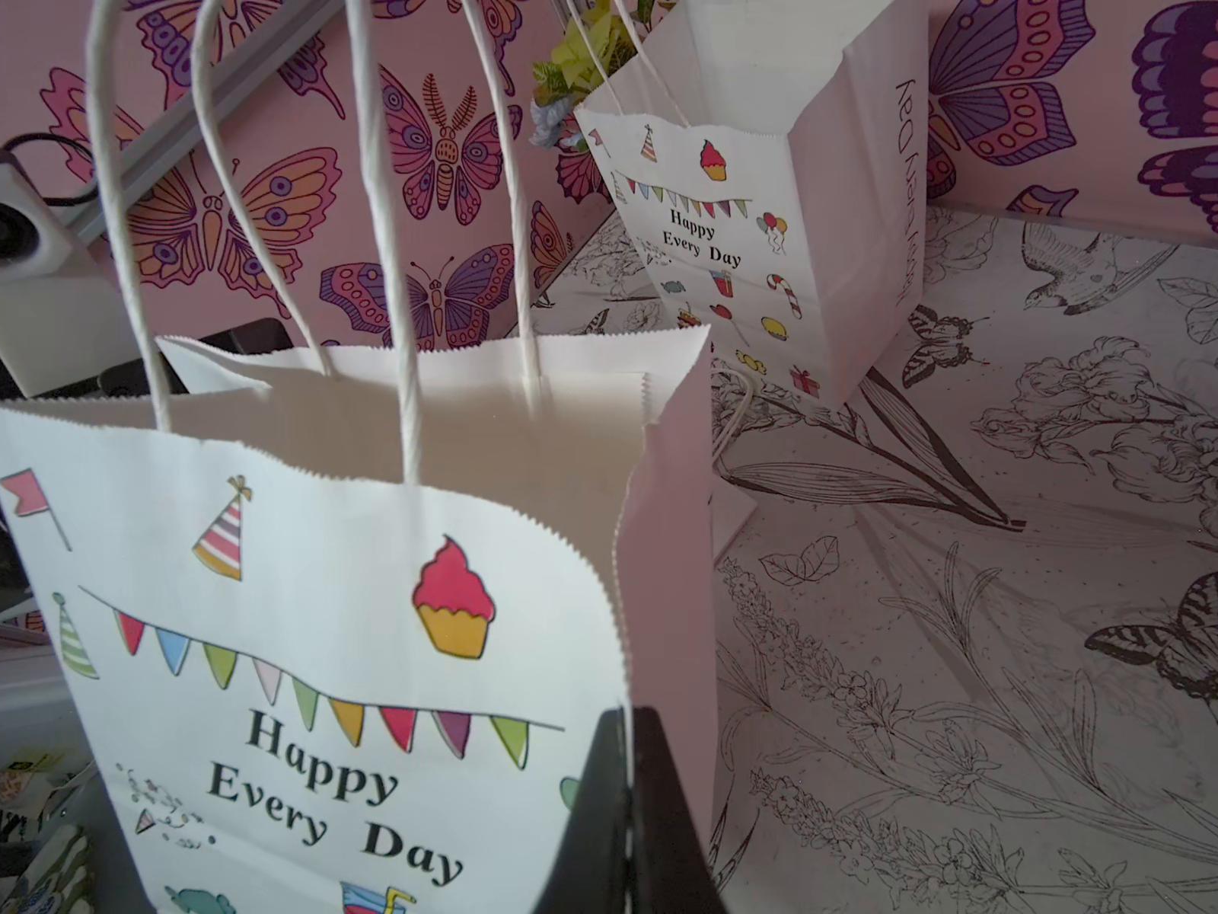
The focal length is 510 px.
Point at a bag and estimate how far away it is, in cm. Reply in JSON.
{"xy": [347, 649], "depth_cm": 13.9}
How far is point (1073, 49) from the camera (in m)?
0.405
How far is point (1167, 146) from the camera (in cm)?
41.0
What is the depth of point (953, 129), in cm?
50.9
